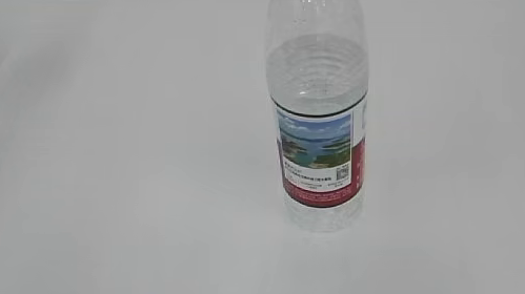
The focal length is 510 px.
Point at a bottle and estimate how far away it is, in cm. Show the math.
Pixel: (317, 45)
Edges: (273, 104), (366, 104)
Size in pixels = 366 - 273 = 93 px
Real size ~ 5.8 cm
Distance = focal length * real size / size in pixels = 510 * 5.8 / 93 = 31.8 cm
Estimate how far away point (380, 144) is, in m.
0.462
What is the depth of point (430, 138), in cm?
46.3
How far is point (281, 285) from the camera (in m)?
0.379
